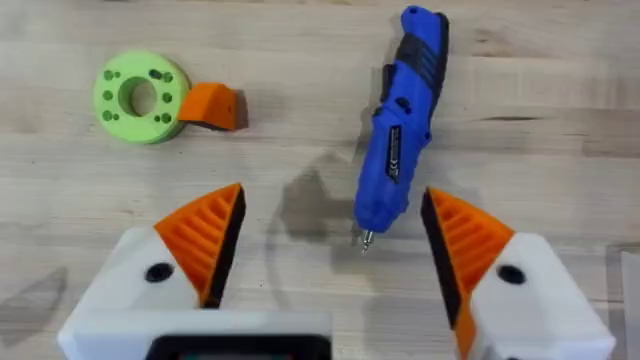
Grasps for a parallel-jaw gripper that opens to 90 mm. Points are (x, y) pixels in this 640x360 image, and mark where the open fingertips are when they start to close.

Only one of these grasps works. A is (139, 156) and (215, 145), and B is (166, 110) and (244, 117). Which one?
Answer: B

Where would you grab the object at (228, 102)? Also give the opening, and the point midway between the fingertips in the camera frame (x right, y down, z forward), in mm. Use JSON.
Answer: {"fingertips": [[198, 72], [209, 139]], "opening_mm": 56, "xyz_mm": [-100, -57, 305]}

